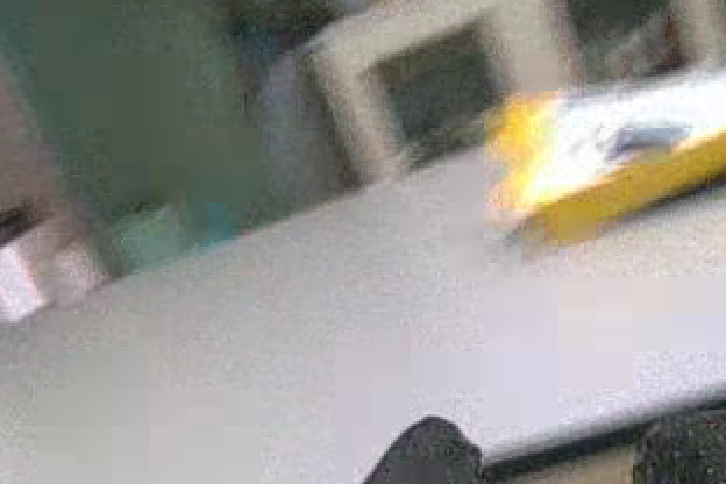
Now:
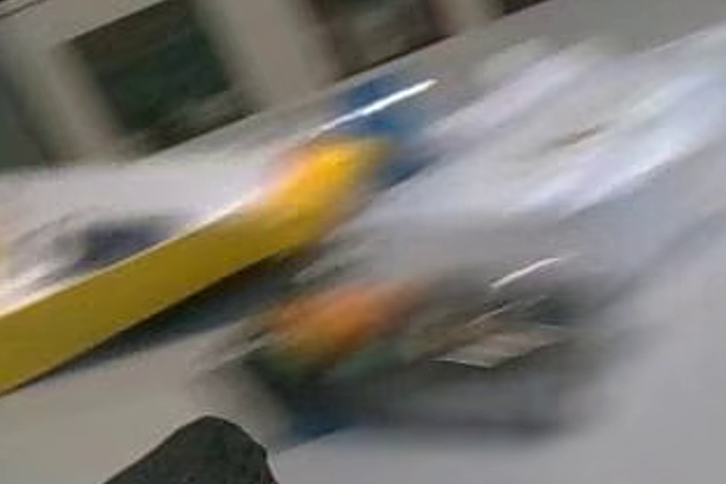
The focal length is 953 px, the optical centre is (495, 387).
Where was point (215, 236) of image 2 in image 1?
out of view
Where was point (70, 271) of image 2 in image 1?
[613, 161]
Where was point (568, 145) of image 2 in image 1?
out of view
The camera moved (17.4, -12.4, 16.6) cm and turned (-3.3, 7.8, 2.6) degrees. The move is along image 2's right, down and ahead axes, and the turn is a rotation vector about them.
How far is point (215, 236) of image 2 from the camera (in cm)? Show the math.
Match in image 1: out of view, so can't triangulate
Depth ~ 36.1 cm
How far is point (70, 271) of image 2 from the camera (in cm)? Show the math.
Match in image 1: (613, 161)
Lens distortion: small
Without the rotation = (613, 161) rotated by (3.3, -7.8, -2.6) degrees = (472, 102)
Disparity in x = 472 - 70 = 402 px
Pixels from centre = 472 - 495 = -23 px
Depth = (focal length * move right - pixels from centre * move ahead) / disparity = (953 * 17.4 - (-23) * 16.6) / 402 = (16582.2 - (-381.8)) / 402 = 16964 / 402 = 42.2 cm
